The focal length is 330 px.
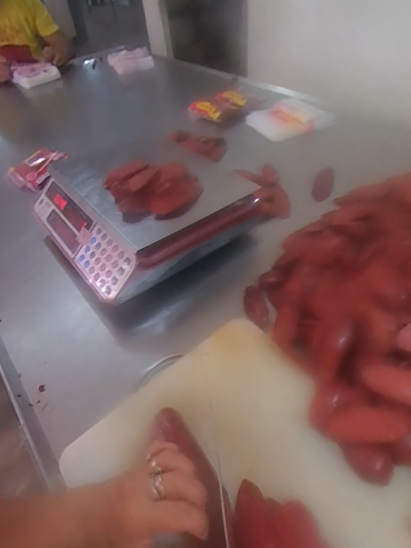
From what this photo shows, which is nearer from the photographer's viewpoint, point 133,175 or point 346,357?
point 346,357

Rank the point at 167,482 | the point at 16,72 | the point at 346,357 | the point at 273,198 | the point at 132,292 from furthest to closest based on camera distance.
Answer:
the point at 16,72 > the point at 273,198 > the point at 132,292 > the point at 346,357 > the point at 167,482

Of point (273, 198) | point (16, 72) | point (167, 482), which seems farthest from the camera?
point (16, 72)

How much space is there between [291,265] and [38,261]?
501 millimetres

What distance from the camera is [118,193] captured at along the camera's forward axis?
567 millimetres

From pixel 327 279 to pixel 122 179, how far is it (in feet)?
1.25

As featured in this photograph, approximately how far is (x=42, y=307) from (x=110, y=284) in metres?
0.16

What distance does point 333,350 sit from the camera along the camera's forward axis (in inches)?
16.09

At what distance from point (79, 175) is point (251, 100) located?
0.75 m

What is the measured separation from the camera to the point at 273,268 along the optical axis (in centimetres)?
58.8

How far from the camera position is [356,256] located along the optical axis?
489 millimetres

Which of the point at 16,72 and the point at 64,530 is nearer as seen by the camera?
the point at 64,530

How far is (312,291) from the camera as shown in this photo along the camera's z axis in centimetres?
49.2

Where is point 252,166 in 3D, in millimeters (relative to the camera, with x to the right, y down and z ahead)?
(134, -308, 941)

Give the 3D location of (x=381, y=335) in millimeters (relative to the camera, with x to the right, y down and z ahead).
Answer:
(203, 71, 381)

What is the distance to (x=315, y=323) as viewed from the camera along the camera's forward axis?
1.496 feet

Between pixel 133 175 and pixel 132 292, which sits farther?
pixel 133 175

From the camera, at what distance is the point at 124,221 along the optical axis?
526 millimetres

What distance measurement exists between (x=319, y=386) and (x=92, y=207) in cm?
44.4

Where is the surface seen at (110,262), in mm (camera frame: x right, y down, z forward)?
(-152, -18, 528)

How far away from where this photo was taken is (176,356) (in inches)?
18.56

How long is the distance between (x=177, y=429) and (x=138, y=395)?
82 millimetres

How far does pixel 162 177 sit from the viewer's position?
55.0 centimetres
